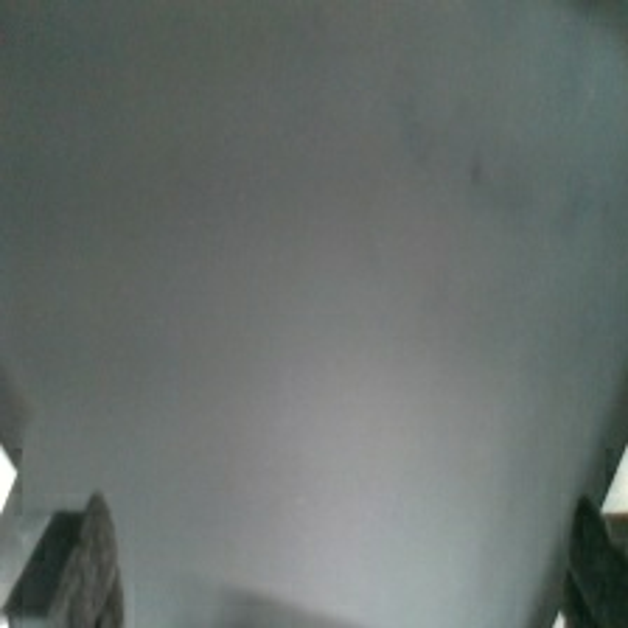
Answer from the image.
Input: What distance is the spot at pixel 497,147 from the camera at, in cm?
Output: About 15.1 cm
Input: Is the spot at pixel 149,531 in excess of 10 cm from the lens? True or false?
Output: True
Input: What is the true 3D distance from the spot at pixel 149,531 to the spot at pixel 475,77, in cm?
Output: About 14.6 cm
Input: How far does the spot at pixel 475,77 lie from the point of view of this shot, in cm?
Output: About 14.4 cm
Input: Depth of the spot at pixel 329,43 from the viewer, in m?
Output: About 0.134 m
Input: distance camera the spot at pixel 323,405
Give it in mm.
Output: About 165 mm
